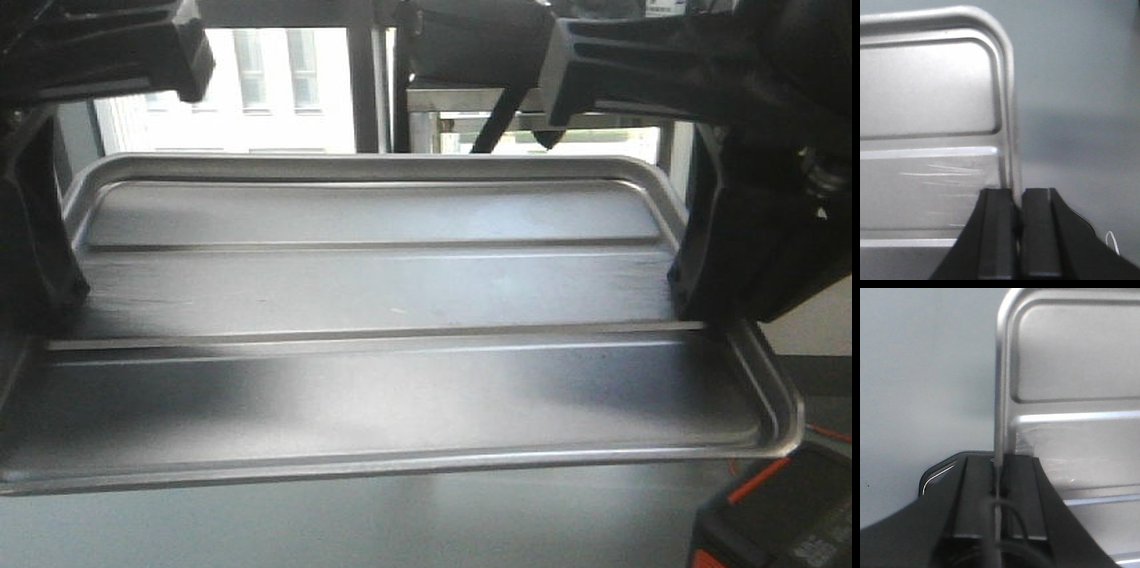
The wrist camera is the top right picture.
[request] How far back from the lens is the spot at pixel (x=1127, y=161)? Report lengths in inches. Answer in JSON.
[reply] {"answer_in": 39.3}
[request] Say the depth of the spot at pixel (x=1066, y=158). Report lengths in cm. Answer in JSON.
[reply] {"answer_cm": 101.8}
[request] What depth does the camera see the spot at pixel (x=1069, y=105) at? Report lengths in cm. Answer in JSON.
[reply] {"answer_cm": 104.0}
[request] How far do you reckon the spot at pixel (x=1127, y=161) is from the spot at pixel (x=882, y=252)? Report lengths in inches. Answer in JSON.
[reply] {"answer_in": 38.9}
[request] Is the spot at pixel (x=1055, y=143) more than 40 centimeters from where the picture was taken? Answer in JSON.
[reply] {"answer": true}
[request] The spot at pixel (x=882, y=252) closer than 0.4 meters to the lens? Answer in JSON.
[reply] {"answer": true}
